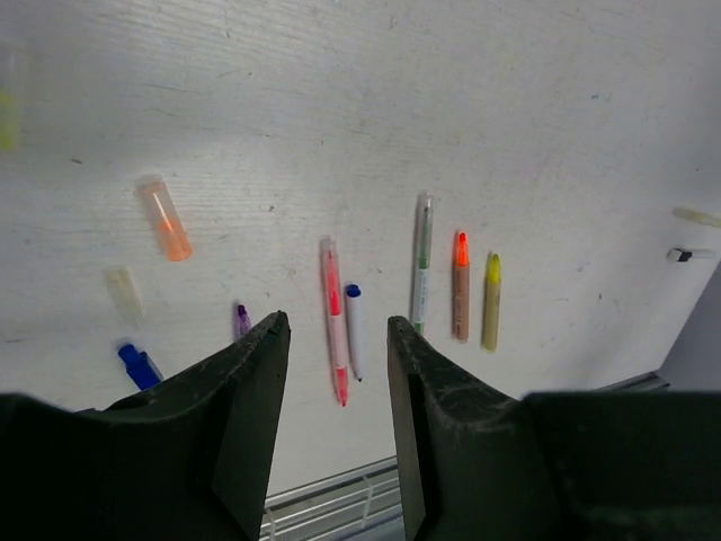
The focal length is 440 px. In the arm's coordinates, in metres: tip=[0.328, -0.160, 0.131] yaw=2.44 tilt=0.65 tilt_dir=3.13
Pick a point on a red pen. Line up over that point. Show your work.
Red pen: at (331, 281)
Where the gripper would land: (233, 218)
Error right in the picture ~ 0.055 m
Error up in the picture ~ -0.051 m
Picture right, in the arm's axes = (cos(yaw), sin(yaw)) = (cos(2.44), sin(2.44)) = (-0.764, 0.645)
Picture up, in the arm's axes = (-sin(yaw), cos(yaw)) = (-0.645, -0.764)
Move = error right * picture right + error up * picture up = 0.055 * (-0.764, 0.645) + (-0.051) * (-0.645, -0.764) = (-0.009, 0.074) m
Goal = tip + move = (0.328, -0.160) + (-0.009, 0.074) = (0.319, -0.086) m
Length of the move = sqrt((-0.009)**2 + 0.074**2) = 0.075 m
Lined up before moving (within 0.02 m)? 0.075 >= 0.02, so no
